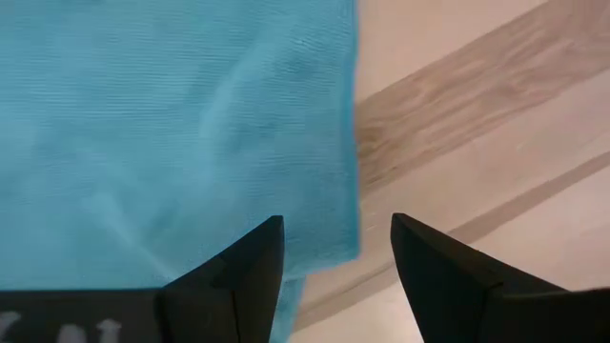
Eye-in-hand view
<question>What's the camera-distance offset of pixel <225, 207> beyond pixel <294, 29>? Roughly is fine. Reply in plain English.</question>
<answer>Compared with pixel <294, 29>, pixel <225, 207> is farther from the lens by 1 inch.</answer>
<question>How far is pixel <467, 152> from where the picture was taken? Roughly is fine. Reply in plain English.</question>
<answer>Pixel <467, 152> lies at roughly 6 inches from the camera.</answer>
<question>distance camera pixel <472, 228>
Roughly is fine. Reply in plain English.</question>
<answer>The depth of pixel <472, 228> is 7 inches.</answer>
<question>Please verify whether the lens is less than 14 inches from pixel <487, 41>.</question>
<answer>Yes</answer>
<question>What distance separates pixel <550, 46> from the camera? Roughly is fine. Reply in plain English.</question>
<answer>Pixel <550, 46> appears at a camera distance of 6 inches.</answer>
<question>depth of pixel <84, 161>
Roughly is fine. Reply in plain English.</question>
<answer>In this image, the depth of pixel <84, 161> is roughly 6 inches.</answer>
